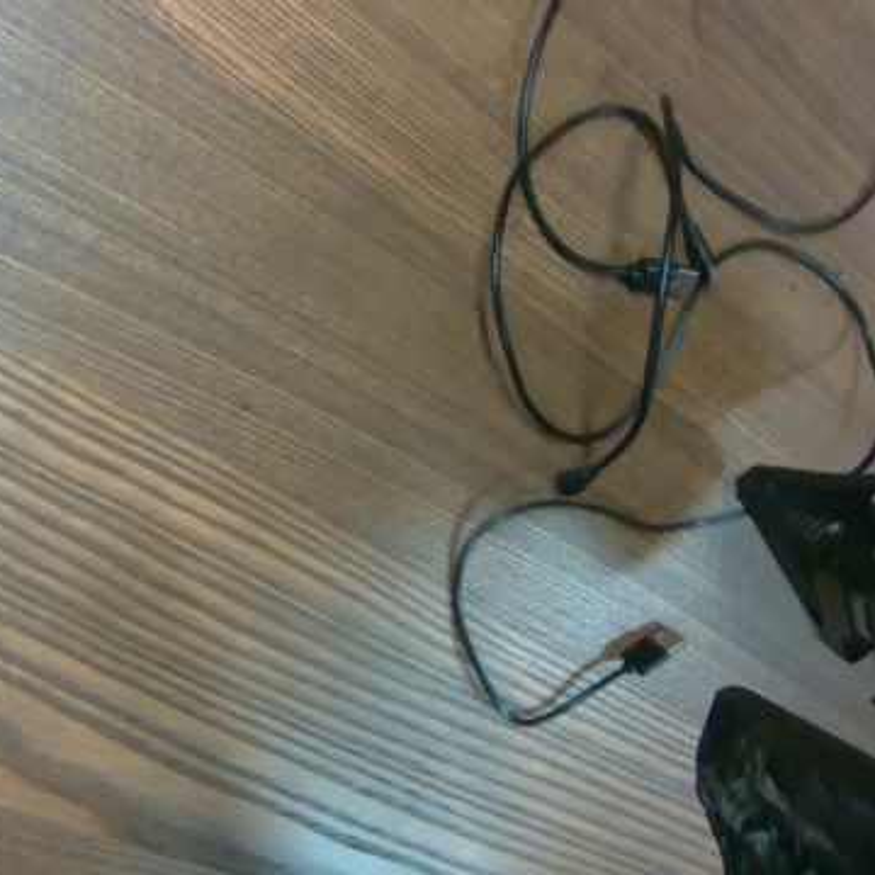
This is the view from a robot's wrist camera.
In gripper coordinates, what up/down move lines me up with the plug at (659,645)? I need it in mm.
down 187 millimeters
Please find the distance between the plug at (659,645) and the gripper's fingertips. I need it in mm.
~337 millimeters
